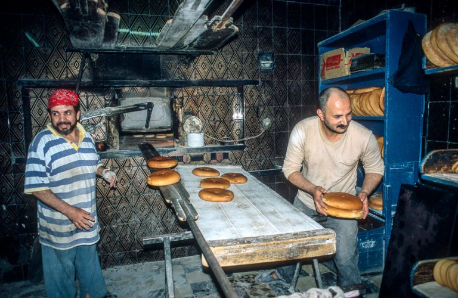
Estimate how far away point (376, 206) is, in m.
3.412
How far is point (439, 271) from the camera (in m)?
2.078
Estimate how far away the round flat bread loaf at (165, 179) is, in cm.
263.7
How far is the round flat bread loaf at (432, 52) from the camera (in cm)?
251.4
